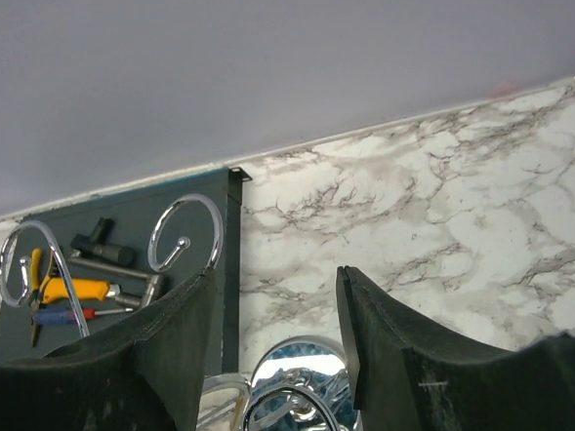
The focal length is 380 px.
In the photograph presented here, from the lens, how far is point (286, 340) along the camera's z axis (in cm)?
48.8

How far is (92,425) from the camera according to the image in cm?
6.2

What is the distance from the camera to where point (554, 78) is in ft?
1.579

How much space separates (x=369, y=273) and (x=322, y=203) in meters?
0.122

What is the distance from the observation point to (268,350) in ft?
1.617

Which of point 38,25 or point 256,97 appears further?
point 256,97

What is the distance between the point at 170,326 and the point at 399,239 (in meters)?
0.422

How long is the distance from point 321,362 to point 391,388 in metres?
0.407

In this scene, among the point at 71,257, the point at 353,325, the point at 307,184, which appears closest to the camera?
the point at 353,325

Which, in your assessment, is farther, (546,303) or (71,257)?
(71,257)

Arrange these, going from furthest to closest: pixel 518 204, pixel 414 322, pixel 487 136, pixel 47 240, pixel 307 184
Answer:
1. pixel 47 240
2. pixel 307 184
3. pixel 487 136
4. pixel 518 204
5. pixel 414 322

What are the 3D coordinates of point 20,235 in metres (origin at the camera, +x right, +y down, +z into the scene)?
(-0.492, 0.037, 0.702)

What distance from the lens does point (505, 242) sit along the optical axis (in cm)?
43.5

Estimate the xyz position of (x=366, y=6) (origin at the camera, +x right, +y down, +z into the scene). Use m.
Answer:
(0.080, -0.213, 0.389)

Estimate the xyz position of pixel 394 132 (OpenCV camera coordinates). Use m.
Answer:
(0.151, -0.118, 0.540)

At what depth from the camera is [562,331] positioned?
38.4 centimetres

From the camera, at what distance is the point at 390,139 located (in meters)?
0.537

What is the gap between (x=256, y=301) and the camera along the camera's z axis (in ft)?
1.725

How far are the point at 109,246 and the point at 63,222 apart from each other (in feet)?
0.519

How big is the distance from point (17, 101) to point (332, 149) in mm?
434

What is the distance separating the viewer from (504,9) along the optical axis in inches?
15.48

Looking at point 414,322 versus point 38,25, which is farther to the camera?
point 38,25

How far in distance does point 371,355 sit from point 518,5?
1.448ft
